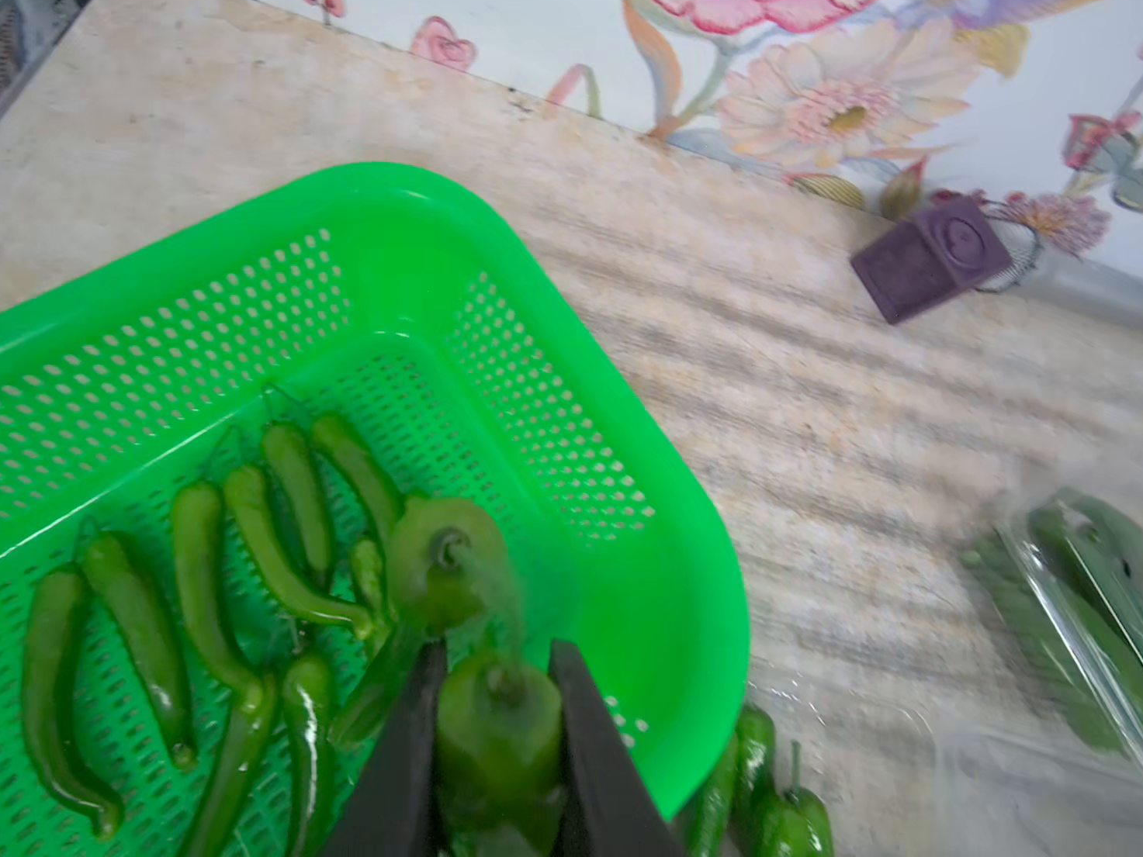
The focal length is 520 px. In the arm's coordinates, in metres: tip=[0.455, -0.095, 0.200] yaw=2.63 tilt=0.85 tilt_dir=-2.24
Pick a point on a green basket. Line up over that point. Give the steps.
Green basket: at (361, 296)
Where the gripper would land: (501, 675)
Offset right in the image ≈ -0.049 m
Offset up in the image ≈ 0.153 m
Image right, in the arm's axes = (cos(yaw), sin(yaw)) = (cos(2.63), sin(2.63)) = (-0.872, 0.490)
Image up, in the arm's axes = (-sin(yaw), cos(yaw)) = (-0.490, -0.872)
Move = offset right * image right + offset up * image up = -0.049 * (-0.872, 0.490) + 0.153 * (-0.490, -0.872) = (-0.032, -0.157) m
New position = tip + move = (0.455, -0.095) + (-0.032, -0.157) = (0.423, -0.252) m
Distance to move = sqrt((-0.032)^2 + (-0.157)^2) = 0.160 m
Lined up before the move (within 0.02 m)? 0.160 >= 0.02, so no
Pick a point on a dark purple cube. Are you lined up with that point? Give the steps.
Dark purple cube: at (940, 250)
Where the gripper would land: (501, 675)
Offset right in the image ≈ 0.308 m
Offset up in the image ≈ 0.203 m
Image right, in the arm's axes = (cos(yaw), sin(yaw)) = (cos(2.63), sin(2.63)) = (-0.872, 0.490)
Image up, in the arm's axes = (-sin(yaw), cos(yaw)) = (-0.490, -0.872)
Move = offset right * image right + offset up * image up = 0.308 * (-0.872, 0.490) + 0.203 * (-0.490, -0.872) = (-0.368, -0.026) m
New position = tip + move = (0.455, -0.095) + (-0.368, -0.026) = (0.087, -0.121) m
Distance to move = sqrt((-0.368)^2 + (-0.026)^2) = 0.369 m
Lined up (within 0.02 m)? 0.369 >= 0.02, so no
